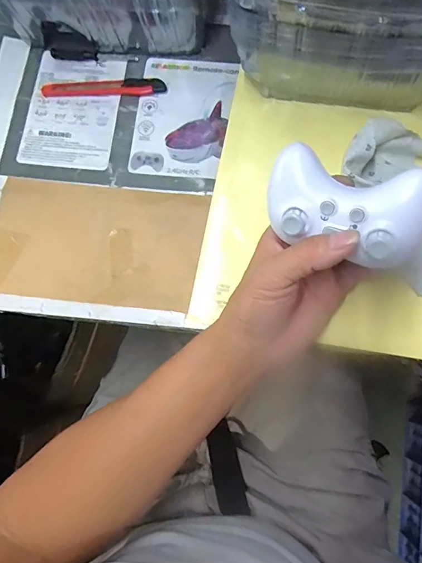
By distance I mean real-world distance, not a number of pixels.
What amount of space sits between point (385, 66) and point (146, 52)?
0.242 meters

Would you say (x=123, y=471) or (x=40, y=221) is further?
(x=40, y=221)

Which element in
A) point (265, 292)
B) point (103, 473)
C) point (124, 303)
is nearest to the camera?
point (265, 292)

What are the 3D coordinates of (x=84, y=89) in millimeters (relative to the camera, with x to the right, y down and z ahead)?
(-126, -194, 433)

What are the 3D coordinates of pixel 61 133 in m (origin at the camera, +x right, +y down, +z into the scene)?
(-0.146, -0.146, 0.426)

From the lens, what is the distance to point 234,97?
0.411 m

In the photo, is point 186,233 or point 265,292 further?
point 186,233

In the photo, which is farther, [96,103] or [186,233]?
[96,103]

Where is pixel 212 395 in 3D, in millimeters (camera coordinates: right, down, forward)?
(2, 90, 327)

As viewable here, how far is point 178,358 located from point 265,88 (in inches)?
10.52

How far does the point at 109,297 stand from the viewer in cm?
38.2

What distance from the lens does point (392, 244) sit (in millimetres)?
264

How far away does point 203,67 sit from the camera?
1.399 feet

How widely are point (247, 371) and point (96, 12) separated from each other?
1.142ft

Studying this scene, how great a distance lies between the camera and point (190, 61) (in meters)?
0.431

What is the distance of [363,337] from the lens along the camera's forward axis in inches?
13.33

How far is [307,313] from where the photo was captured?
0.326 metres

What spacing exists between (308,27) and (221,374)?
0.274m

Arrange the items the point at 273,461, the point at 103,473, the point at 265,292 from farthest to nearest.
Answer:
the point at 273,461 → the point at 103,473 → the point at 265,292

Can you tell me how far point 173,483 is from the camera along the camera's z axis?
0.503m

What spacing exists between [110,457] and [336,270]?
22.8 cm

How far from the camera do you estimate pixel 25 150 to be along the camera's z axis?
42.5cm

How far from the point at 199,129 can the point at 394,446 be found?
984 mm
